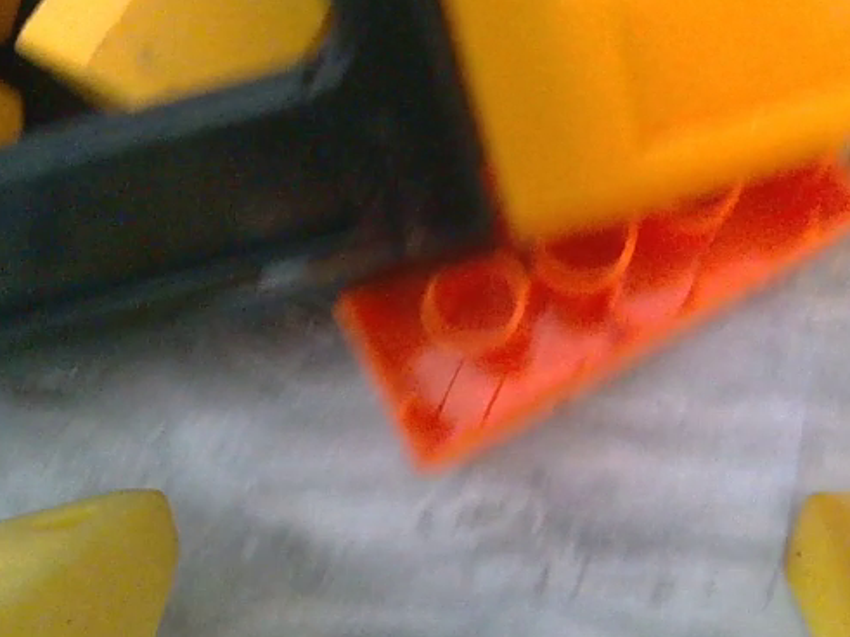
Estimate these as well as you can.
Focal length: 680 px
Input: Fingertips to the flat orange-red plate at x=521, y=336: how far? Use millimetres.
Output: ~28 millimetres
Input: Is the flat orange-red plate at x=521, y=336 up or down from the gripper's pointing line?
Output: up
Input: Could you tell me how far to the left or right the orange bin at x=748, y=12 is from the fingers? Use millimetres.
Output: right 25 millimetres
